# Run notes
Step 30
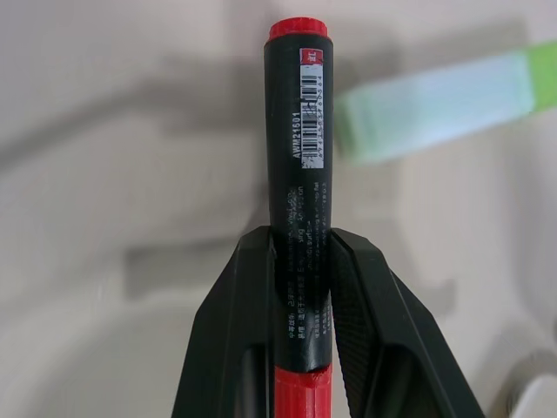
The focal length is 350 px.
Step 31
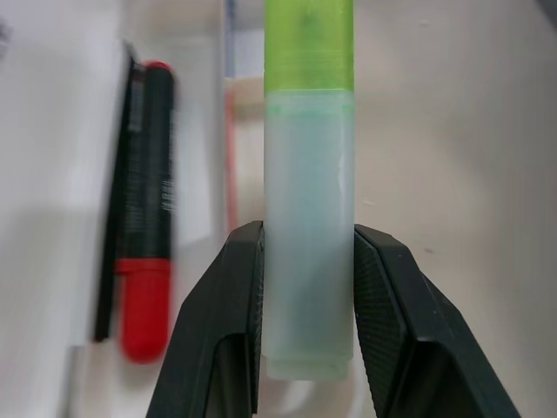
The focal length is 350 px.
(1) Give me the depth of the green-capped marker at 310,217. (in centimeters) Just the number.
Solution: 8.8
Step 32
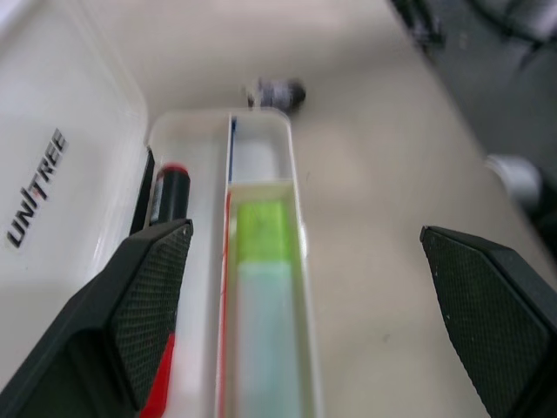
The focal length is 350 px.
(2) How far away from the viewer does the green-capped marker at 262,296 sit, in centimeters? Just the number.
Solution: 15.7
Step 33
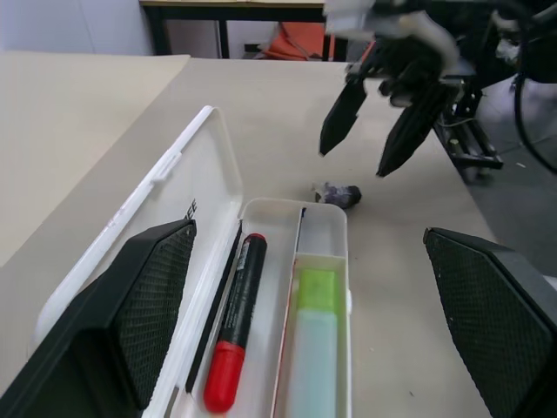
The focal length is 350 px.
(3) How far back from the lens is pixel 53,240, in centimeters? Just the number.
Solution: 27.9
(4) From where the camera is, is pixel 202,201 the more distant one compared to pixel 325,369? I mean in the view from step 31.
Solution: yep
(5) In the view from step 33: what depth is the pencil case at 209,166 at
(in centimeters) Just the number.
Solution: 23.4
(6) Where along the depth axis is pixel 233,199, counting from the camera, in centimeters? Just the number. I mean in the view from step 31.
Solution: 13.3
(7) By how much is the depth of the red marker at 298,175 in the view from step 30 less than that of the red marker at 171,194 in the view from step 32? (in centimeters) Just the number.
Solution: 9.2
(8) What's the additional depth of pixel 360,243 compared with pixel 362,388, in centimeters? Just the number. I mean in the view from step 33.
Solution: 8.4
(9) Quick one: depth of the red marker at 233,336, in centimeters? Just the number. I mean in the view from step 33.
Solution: 19.7
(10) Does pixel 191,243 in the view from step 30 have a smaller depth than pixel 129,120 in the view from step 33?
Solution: yep
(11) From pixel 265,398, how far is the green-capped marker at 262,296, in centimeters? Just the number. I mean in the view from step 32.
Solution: 4.2
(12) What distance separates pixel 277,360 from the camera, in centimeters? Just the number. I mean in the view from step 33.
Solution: 19.7
